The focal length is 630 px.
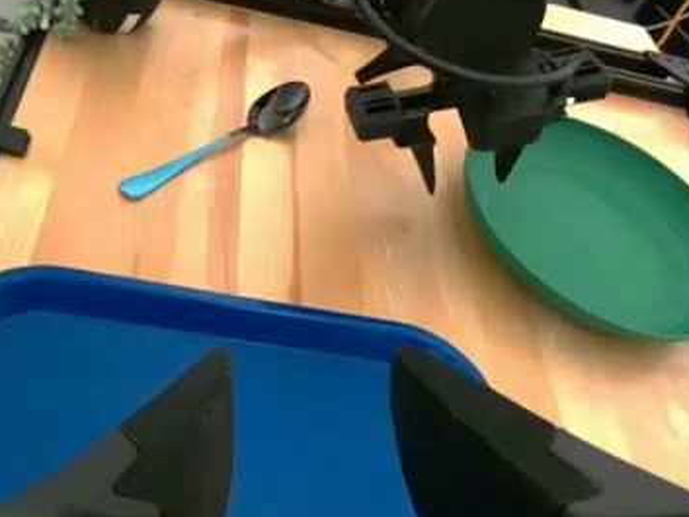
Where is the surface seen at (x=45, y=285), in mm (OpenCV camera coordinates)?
(-183, 17, 364)

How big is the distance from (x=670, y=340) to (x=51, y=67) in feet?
1.77

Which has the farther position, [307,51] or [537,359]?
[307,51]

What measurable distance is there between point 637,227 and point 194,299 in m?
0.42

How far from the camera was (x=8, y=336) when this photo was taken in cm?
35.1

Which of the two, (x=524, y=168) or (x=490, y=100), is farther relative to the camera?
(x=524, y=168)

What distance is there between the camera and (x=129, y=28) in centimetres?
56.2

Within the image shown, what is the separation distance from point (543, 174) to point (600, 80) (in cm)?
15.9

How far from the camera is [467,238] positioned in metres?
0.54

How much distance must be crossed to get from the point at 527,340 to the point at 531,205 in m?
0.15

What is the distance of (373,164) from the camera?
1.854ft

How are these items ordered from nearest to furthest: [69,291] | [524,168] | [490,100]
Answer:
[69,291]
[490,100]
[524,168]

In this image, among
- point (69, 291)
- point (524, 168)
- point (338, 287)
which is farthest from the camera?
point (524, 168)

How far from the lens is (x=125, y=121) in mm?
498

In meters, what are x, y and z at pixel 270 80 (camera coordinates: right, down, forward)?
(-0.071, -0.168, 0.593)

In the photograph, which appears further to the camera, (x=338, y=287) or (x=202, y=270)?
(x=338, y=287)

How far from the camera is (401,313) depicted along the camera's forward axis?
1.540ft

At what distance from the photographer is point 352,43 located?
0.68 meters

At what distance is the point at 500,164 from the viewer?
1.732 feet

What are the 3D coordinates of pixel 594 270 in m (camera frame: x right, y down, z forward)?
(0.205, 0.010, 0.563)

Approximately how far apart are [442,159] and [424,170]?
0.322 ft

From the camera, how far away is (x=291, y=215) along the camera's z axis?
49.3 cm

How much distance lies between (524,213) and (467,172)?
0.07 m
